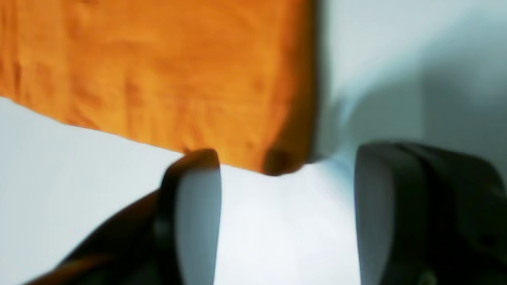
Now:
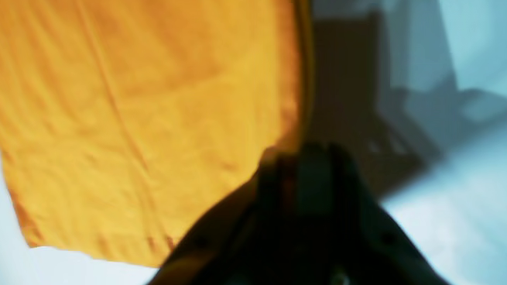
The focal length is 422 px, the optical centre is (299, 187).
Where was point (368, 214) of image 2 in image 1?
on the gripper
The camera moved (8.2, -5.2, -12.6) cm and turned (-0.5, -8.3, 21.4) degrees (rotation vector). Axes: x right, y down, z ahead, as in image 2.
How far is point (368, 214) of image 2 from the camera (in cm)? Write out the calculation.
Match in image 1: it moves with the camera, so can't triangulate
Estimated depth ≈ 9.1 cm
